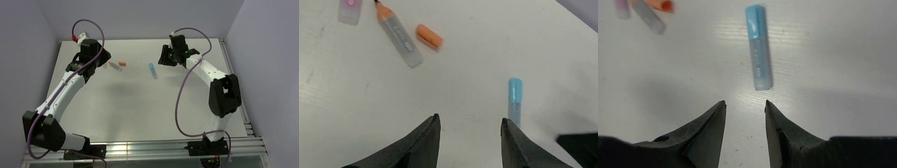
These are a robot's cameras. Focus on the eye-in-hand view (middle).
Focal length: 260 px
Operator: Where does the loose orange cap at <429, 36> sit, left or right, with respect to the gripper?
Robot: The loose orange cap at <429, 36>? left.
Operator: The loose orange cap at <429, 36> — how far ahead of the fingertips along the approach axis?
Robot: I'd say 9 inches.
